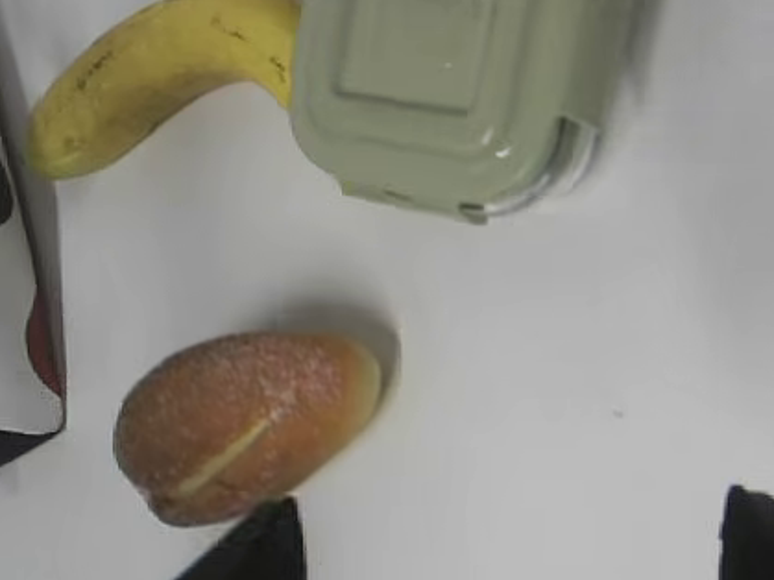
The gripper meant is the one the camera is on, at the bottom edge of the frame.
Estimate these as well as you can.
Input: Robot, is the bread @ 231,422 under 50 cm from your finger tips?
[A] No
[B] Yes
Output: B
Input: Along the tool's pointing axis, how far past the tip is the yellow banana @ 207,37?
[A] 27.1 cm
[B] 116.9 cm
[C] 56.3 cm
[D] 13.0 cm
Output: A
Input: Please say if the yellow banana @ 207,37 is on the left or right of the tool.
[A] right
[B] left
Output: B
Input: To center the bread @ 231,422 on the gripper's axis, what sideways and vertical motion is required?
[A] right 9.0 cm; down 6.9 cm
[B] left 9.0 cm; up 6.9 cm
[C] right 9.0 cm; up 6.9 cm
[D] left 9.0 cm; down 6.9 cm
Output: D
